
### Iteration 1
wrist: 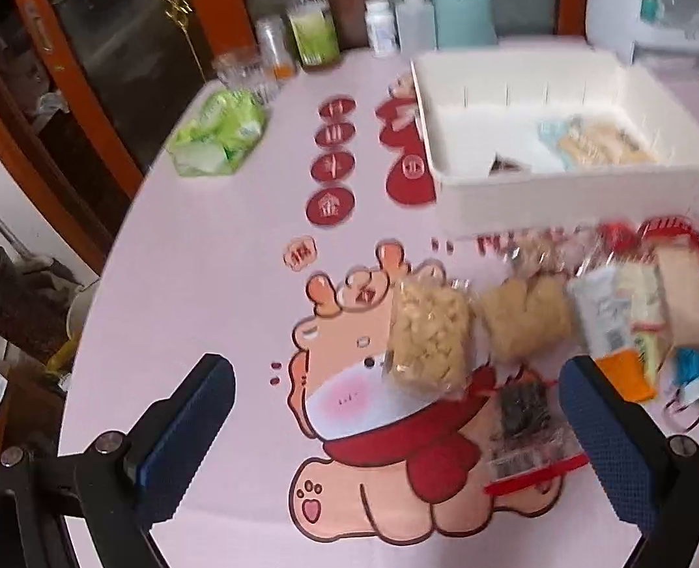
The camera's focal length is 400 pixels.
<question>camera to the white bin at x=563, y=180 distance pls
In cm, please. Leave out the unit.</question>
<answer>29.3</answer>
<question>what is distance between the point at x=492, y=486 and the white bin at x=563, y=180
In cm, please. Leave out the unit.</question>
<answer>25.2</answer>
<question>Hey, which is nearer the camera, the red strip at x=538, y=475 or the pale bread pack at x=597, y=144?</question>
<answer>red strip</answer>
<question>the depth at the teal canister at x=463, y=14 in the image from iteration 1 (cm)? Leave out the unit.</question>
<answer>50.1</answer>
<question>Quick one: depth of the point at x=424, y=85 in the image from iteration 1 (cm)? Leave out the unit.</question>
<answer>46.5</answer>

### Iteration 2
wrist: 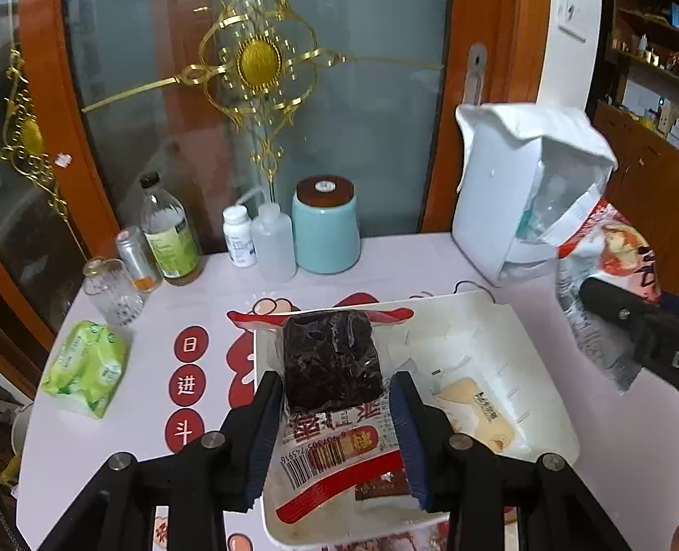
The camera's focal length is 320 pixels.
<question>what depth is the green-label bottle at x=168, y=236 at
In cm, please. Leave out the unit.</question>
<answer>43.2</answer>
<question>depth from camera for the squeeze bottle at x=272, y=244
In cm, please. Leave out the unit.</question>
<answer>46.3</answer>
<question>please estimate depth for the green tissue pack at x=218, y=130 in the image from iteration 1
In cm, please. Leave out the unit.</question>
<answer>50.5</answer>
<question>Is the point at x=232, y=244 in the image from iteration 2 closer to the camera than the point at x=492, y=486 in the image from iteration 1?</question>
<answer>No</answer>
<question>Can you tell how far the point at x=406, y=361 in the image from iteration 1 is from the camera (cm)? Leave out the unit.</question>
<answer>29.1</answer>
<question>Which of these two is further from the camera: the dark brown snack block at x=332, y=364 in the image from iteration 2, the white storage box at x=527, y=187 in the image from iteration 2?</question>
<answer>white storage box</answer>
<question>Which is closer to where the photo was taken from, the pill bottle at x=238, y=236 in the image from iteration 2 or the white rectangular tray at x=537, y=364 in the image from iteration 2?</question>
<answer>white rectangular tray</answer>
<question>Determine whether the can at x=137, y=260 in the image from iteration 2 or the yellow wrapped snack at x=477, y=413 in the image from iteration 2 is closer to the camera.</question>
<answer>yellow wrapped snack</answer>
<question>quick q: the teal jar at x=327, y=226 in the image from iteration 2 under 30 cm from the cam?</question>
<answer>No</answer>
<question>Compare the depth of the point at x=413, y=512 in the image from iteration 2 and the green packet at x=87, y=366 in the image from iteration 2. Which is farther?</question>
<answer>green packet at x=87, y=366 in the image from iteration 2</answer>
